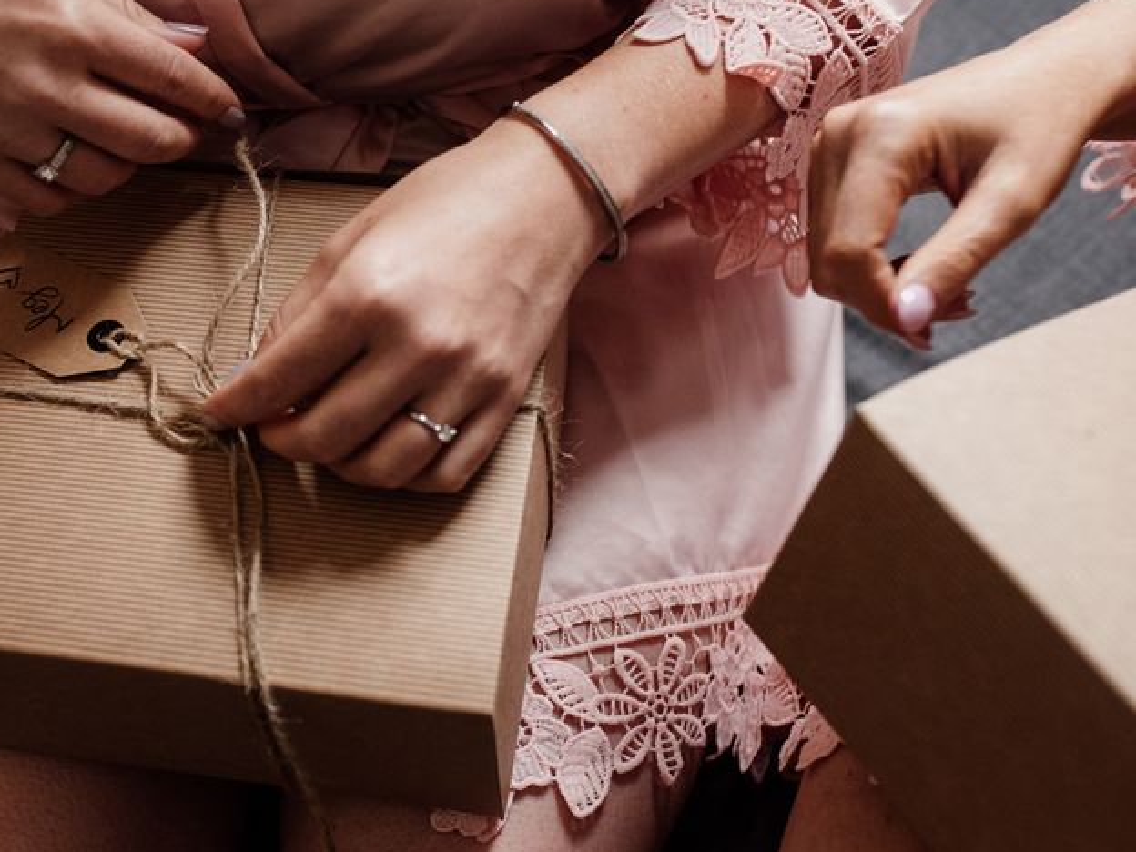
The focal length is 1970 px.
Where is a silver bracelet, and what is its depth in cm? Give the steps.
Position in the image: (583, 172)
Edge pixels: (521, 102), (625, 255)
Size in the image = sqrt((625 - 521)^2 + (255 - 102)^2) = 185 px
Real size ≈ 6.4 cm
Depth = focal length * real size / size in the image = 1970 * 6.4 / 185 = 68.2 cm
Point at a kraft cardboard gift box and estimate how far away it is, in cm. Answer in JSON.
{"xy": [153, 532], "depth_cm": 64.6}
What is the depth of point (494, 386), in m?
0.649
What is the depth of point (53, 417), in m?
0.668
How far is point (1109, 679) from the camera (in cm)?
53.6
